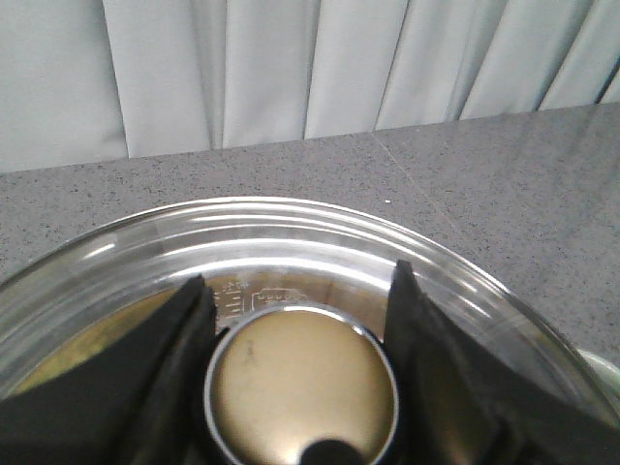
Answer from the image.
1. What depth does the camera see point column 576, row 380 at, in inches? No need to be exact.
Around 7 in.
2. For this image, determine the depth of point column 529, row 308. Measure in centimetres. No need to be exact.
Around 19 cm.
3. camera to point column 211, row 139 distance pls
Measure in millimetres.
Around 499 mm.
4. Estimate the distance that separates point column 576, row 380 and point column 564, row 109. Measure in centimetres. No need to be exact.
Around 62 cm.
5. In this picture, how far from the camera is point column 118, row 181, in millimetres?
Around 443 mm.
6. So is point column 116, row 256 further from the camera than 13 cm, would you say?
Yes.
